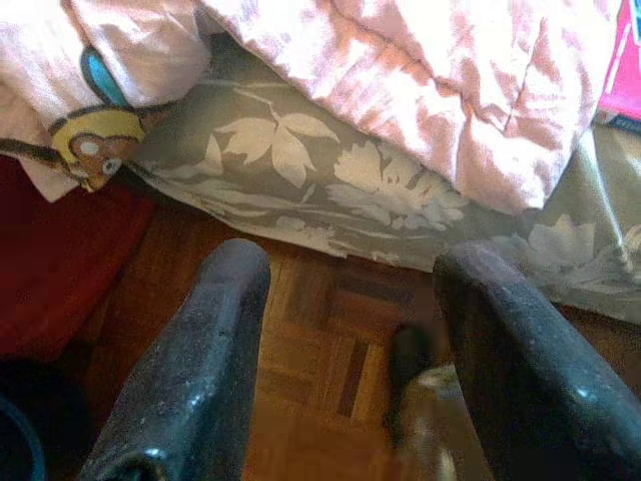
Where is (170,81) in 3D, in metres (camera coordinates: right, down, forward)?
(-0.090, -0.094, 0.239)

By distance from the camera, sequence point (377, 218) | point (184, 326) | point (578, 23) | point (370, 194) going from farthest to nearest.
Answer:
point (377, 218) > point (370, 194) > point (578, 23) > point (184, 326)

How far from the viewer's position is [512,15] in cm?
23.4

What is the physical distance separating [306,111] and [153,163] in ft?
0.502

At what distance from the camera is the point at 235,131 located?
0.292 metres

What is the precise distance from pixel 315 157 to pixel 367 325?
0.438m

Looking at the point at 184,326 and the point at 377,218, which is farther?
the point at 377,218

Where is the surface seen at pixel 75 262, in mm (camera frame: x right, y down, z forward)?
(-369, 33, 601)

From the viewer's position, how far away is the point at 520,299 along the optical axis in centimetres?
7.0

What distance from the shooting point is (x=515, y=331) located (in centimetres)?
6.5

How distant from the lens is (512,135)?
0.791 feet

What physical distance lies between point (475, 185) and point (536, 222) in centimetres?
6.4

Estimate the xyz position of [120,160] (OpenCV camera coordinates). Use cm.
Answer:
(-14.0, -5.5, 27.8)

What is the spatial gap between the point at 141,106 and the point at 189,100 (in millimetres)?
44

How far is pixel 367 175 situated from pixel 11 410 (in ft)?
1.797

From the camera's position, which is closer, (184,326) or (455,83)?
(184,326)

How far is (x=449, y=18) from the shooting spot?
0.234m

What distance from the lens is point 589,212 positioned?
0.274m

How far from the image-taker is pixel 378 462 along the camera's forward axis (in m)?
0.656

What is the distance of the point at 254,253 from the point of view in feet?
0.307

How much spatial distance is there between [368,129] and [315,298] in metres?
0.452

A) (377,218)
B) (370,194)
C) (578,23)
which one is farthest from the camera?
(377,218)

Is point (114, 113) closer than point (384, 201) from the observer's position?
Yes
